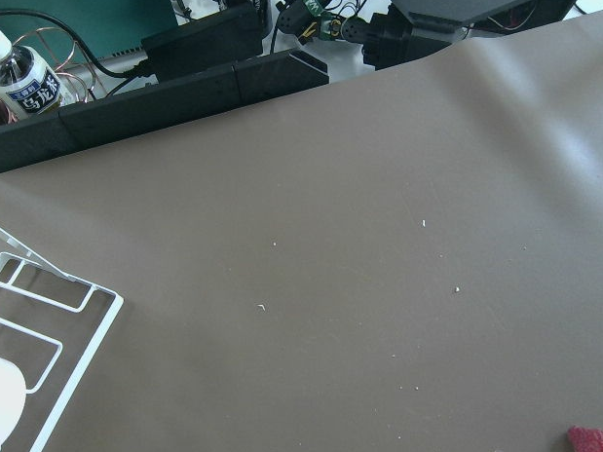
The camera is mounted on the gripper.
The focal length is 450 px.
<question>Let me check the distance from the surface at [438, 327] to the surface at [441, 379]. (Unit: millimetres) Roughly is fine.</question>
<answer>Around 43 mm.</answer>
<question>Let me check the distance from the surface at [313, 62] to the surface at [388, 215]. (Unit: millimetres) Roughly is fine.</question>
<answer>Around 197 mm.</answer>
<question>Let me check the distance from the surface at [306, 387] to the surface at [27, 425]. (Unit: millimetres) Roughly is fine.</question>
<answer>Around 231 mm.</answer>
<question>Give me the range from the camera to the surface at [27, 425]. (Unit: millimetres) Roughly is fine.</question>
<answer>Its depth is about 368 mm.</answer>
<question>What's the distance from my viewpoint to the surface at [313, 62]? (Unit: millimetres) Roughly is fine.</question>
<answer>Its depth is about 509 mm.</answer>
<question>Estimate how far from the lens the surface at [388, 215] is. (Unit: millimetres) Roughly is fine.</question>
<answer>I'd estimate 447 mm.</answer>
